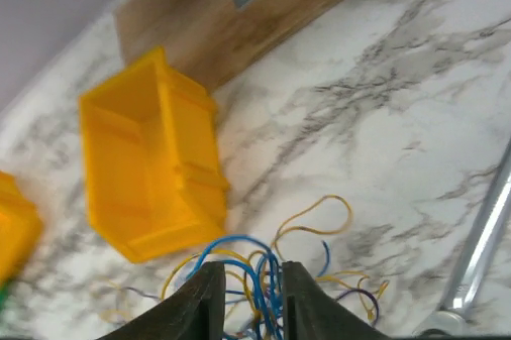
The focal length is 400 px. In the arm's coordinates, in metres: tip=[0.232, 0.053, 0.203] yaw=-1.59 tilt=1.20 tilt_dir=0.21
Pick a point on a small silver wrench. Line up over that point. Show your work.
Small silver wrench: at (446, 321)
Spot straight below the gripper: (388, 299)
Offset right in the image ≈ 0.041 m
Offset up in the image ≈ -0.017 m
Image right, in the arm's axes = (cos(yaw), sin(yaw)) = (cos(-1.59), sin(-1.59)) = (-0.019, -1.000)
Image up, in the arm's axes = (-sin(yaw), cos(yaw)) = (1.000, -0.019)
Move = offset right × image right + offset up × image up = 0.041 × (-0.019, -1.000) + (-0.017) × (1.000, -0.019) = (-0.018, -0.041) m
Goal = tip + move = (0.232, 0.053) + (-0.018, -0.041) = (0.214, 0.012) m
Distance to move = √((-0.018)² + (-0.041)²) = 0.045 m
Already lined up (within 0.02 m)? 0.045 ≥ 0.02, so no
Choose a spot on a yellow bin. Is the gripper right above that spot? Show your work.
Yellow bin: at (156, 183)
Spot straight below the gripper: (388, 299)
Offset right in the image ≈ -0.244 m
Offset up in the image ≈ 0.139 m
Image right, in the arm's axes = (cos(yaw), sin(yaw)) = (cos(-1.59), sin(-1.59)) = (-0.019, -1.000)
Image up, in the arm's axes = (-sin(yaw), cos(yaw)) = (1.000, -0.019)
Move = offset right × image right + offset up × image up = -0.244 × (-0.019, -1.000) + 0.139 × (1.000, -0.019) = (0.144, 0.241) m
Goal = tip + move = (0.232, 0.053) + (0.144, 0.241) = (0.376, 0.294) m
Distance to move = √(0.144² + 0.241²) = 0.281 m
Lined up (within 0.02 m)? 0.281 ≥ 0.02, so no
